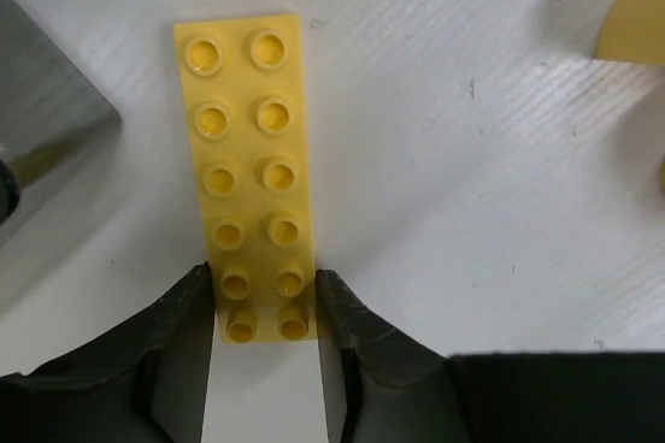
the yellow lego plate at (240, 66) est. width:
3.0 centimetres
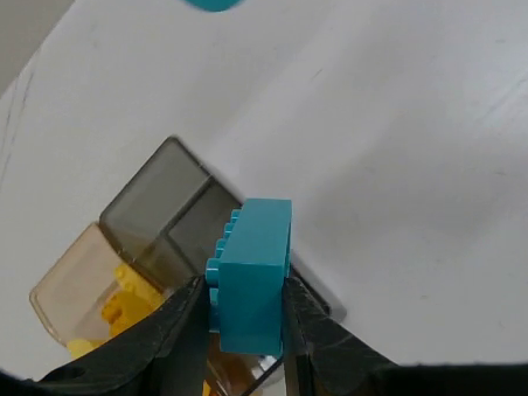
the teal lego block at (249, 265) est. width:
2.4 centimetres
